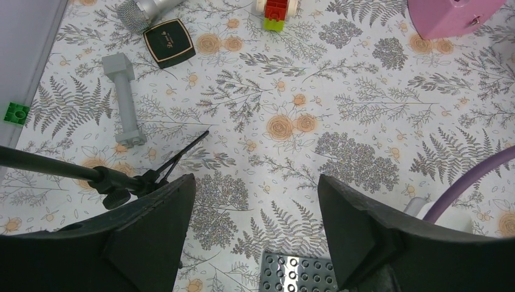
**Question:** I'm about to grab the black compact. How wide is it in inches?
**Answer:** Just about 2.6 inches.

